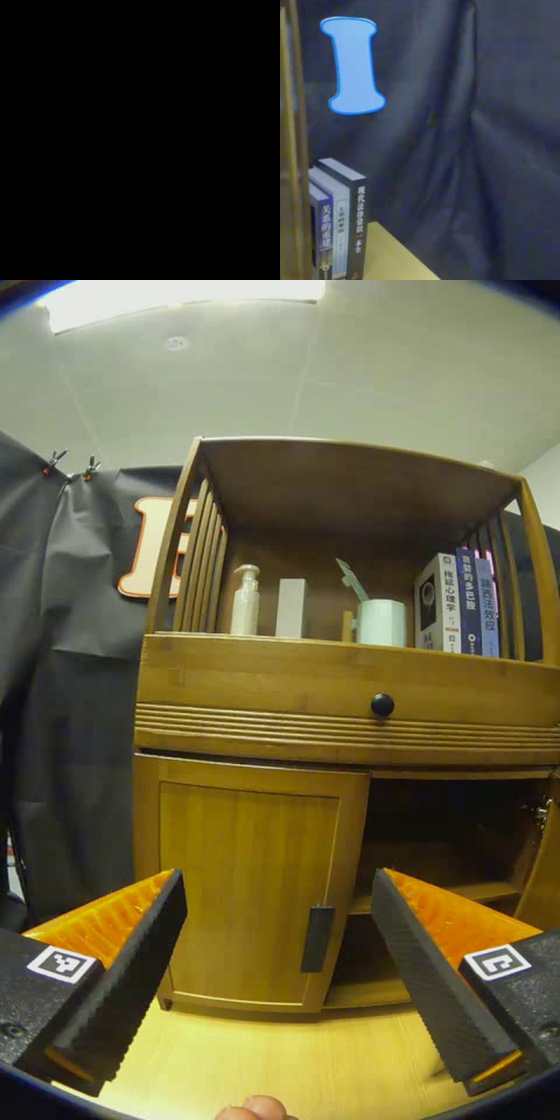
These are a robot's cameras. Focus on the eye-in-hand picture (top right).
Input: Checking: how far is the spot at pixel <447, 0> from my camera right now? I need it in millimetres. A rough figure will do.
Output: Maybe 938 mm.
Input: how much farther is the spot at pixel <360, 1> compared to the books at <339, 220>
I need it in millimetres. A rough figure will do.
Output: By about 253 mm.
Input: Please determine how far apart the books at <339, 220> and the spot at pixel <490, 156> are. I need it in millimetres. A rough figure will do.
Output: Best guess: 590 mm.
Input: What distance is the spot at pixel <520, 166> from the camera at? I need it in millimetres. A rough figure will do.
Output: 886 mm or so.
